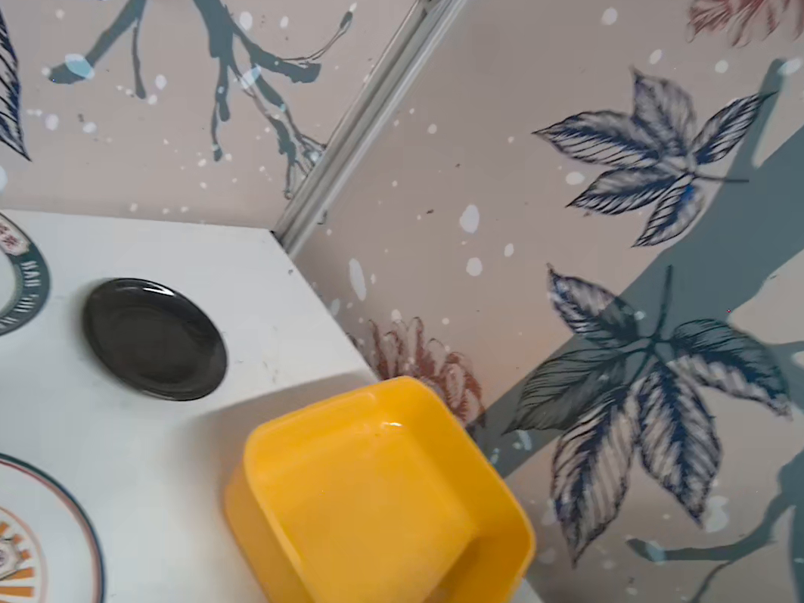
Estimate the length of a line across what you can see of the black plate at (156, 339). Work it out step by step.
Real span ≈ 14.9 cm
Opposite edges: (83, 304), (224, 375)
Span in pixels = √((224 - 83)² + (375 - 304)²) = 158 px
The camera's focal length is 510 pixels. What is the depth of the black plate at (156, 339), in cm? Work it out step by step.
Depth = focal length × real span / span in pixels = 510 × 14.9 / 158 = 48.1 cm
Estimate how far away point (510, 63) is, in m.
0.646
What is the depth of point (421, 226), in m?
0.751
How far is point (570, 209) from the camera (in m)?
0.625
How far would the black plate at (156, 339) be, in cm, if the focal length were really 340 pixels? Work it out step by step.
Depth = focal length × real span / span in pixels = 340 × 14.9 / 158 = 32.1 cm
